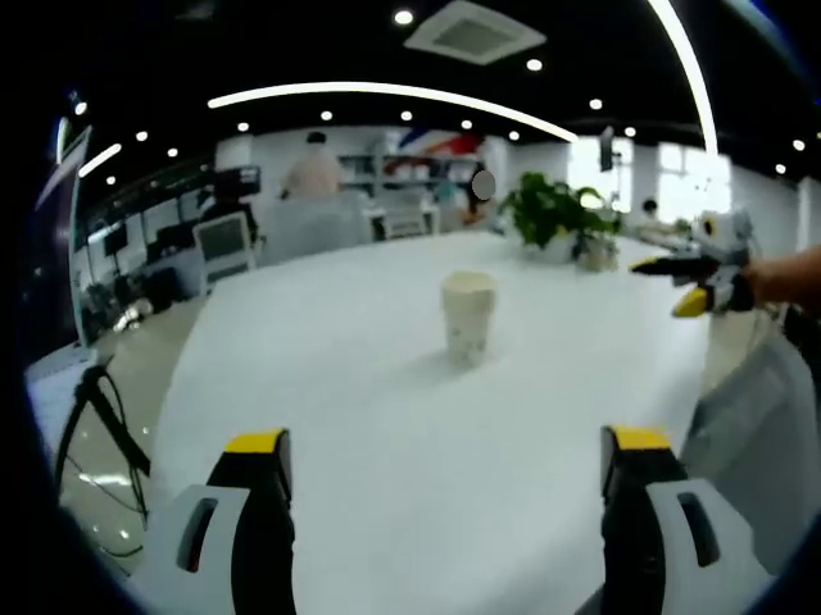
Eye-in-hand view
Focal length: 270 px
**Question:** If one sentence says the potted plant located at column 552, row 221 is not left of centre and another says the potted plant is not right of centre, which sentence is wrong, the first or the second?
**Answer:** The second

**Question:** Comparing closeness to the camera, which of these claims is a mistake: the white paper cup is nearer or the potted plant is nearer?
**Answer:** The potted plant is nearer

